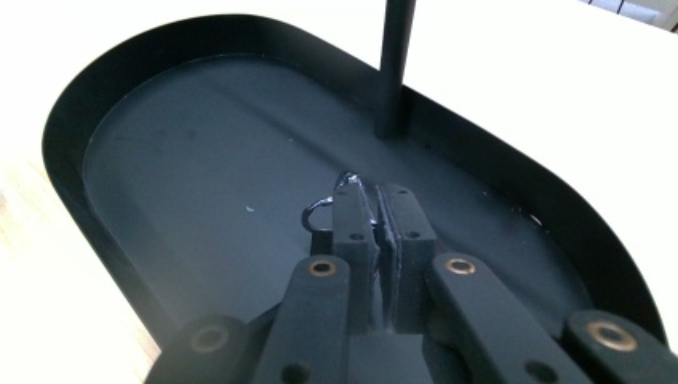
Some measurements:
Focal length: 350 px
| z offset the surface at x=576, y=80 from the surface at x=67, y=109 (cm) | 4.5 |
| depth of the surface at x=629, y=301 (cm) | 12.6 |
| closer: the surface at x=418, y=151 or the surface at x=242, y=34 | surface at x=418, y=151 |
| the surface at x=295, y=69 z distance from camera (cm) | 23.5 |
